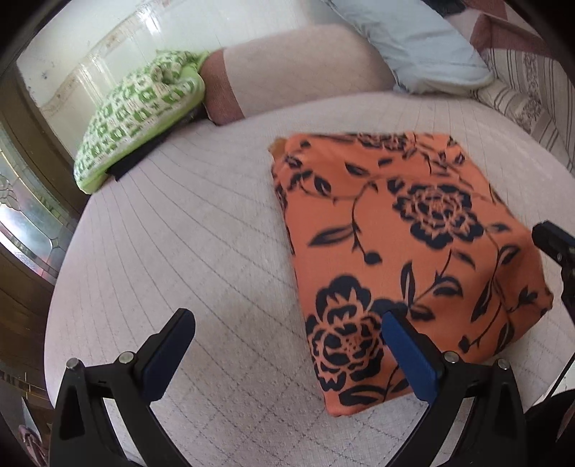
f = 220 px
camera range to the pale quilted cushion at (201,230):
28.8 centimeters.
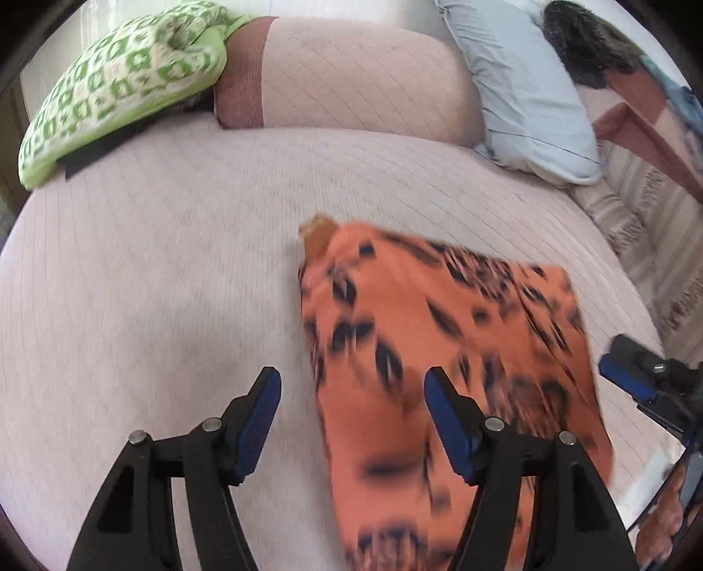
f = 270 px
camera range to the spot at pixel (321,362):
15.9 centimeters.
